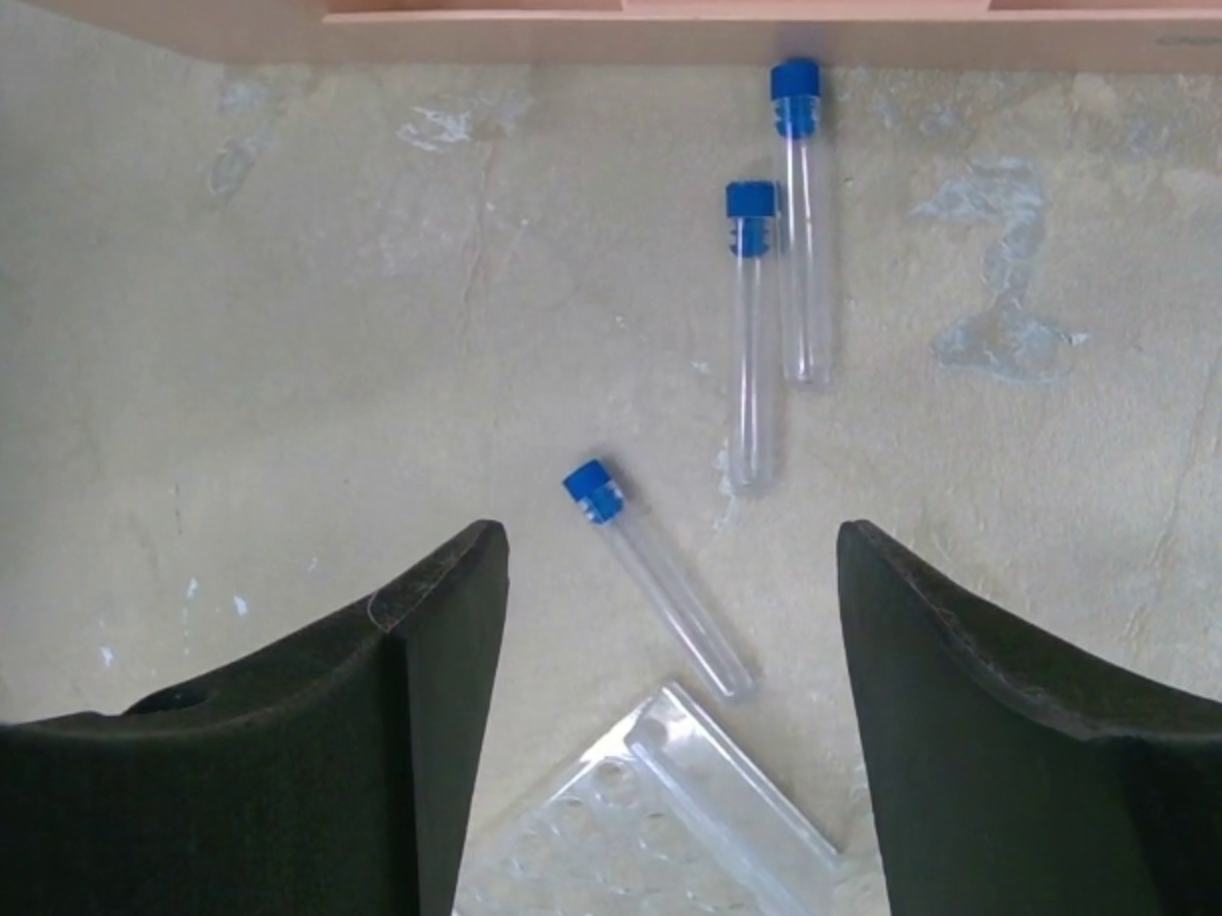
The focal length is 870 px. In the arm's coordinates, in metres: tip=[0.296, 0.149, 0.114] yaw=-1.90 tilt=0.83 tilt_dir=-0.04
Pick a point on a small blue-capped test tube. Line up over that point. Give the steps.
Small blue-capped test tube: at (749, 197)
Going straight down, the gripper lands at: (781, 466)
Gap right in the image ≈ -0.007 m
Gap up in the image ≈ 0.074 m
Image right, in the arm's axes = (cos(yaw), sin(yaw)) = (cos(-1.90), sin(-1.90)) = (-0.323, -0.946)
Image up, in the arm's axes = (-sin(yaw), cos(yaw)) = (0.946, -0.323)
Move = gap right × image right + gap up × image up = -0.007 × (-0.323, -0.946) + 0.074 × (0.946, -0.323) = (0.072, -0.017) m
New position = tip + move = (0.296, 0.149) + (0.072, -0.017) = (0.368, 0.132) m
Length of the move = √(0.072² + (-0.017)²) = 0.074 m
Lined up before moving (within 0.02 m)? 0.074 ≥ 0.02, so no
